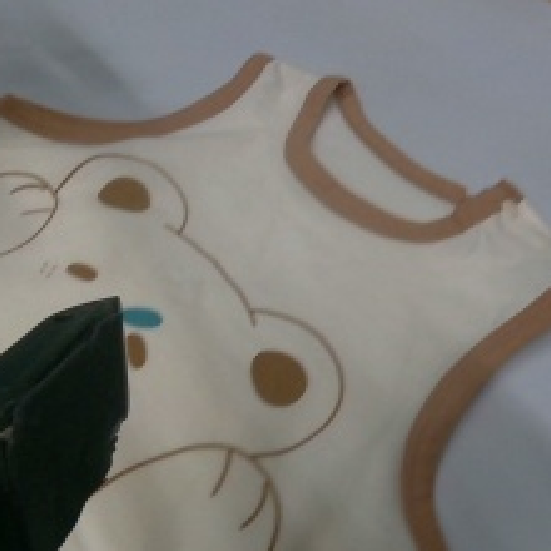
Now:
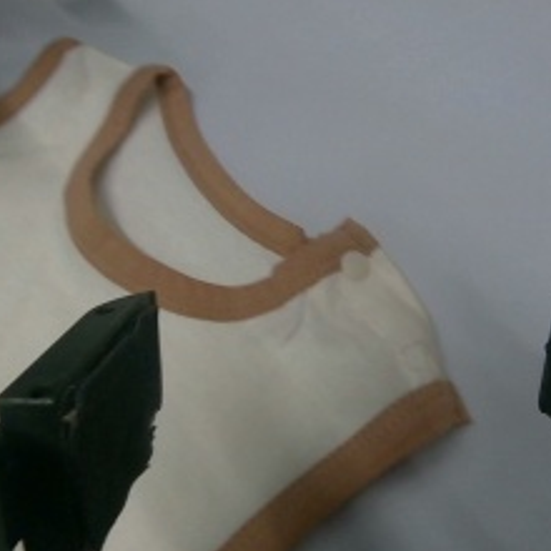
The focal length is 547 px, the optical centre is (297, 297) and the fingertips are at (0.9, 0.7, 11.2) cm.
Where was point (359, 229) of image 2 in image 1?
[511, 186]
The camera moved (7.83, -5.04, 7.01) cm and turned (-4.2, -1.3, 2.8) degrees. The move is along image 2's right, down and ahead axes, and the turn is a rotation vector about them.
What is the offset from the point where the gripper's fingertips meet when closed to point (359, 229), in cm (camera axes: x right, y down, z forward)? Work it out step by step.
In image 1: (511, 186)
Lens distortion: small
With the camera's turn undone = (511, 186) rotated by (4.2, 1.3, -2.8) degrees = (523, 131)
Parallax in x = 523 − 359 = 164 px
Pixels from centre = 523 − 297 = 226 px
Depth = (focal length × move right − pixels from centre × move ahead) / parallax = (547 × 7.83 − 226 × 7.01) / 164 = (4283.01 − 1584.26) / 164 = 2698.75 / 164 = 16.5 cm
Right of the camera = (x − centre x) × depth / focal length = (359 − 297) × 16.5 / 547 = 1.9 cm
Down from the camera = (y − centre y) × depth / focal length = (229 − 297) × 16.5 / 547 = -2.1 cm
From the fingertips = (right, down, depth) − fingertips = (1.9, -2.1, 16.5) − (0.9, 0.7, 11.2) = (1.0, -2.8, 5.3) cm
Would the fingertips close on that exact spot? no
